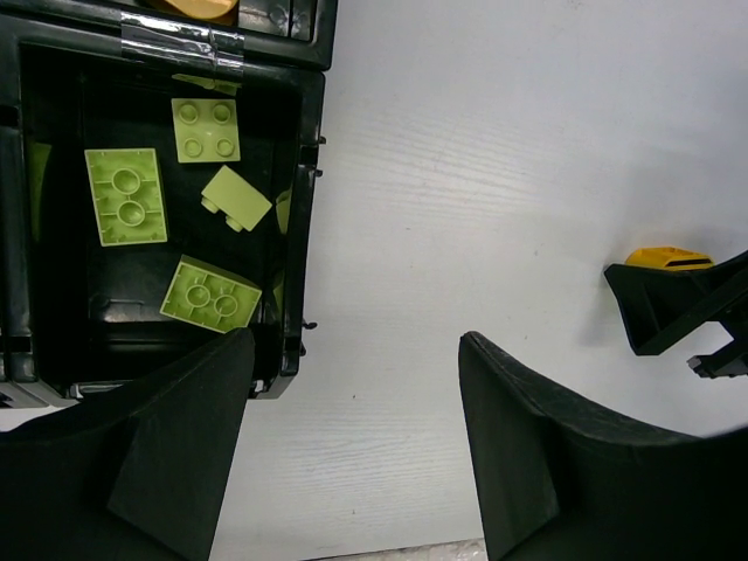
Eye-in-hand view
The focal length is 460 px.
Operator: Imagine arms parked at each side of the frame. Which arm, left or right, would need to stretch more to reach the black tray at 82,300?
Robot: Right
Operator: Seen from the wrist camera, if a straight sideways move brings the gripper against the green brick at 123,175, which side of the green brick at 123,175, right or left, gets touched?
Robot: Right
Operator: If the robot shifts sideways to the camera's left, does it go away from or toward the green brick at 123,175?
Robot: Toward
